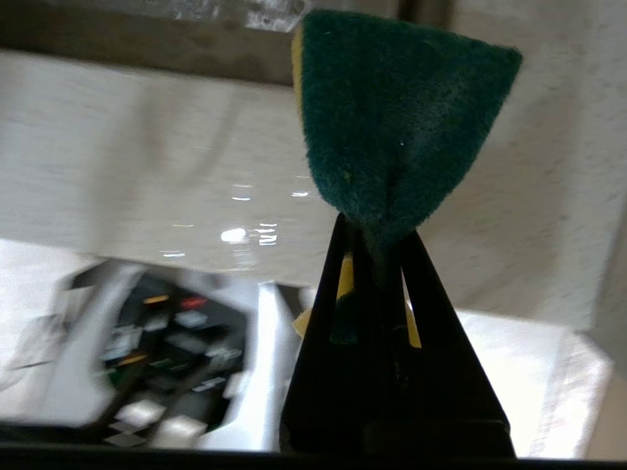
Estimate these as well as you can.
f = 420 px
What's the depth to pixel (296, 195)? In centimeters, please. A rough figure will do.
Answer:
Approximately 22 cm.
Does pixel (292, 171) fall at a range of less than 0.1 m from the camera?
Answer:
No
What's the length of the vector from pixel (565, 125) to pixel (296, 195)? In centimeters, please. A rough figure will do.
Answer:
Roughly 14 cm.
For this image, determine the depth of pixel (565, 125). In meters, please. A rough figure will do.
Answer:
About 0.20 m from the camera.
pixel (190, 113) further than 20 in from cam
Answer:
No
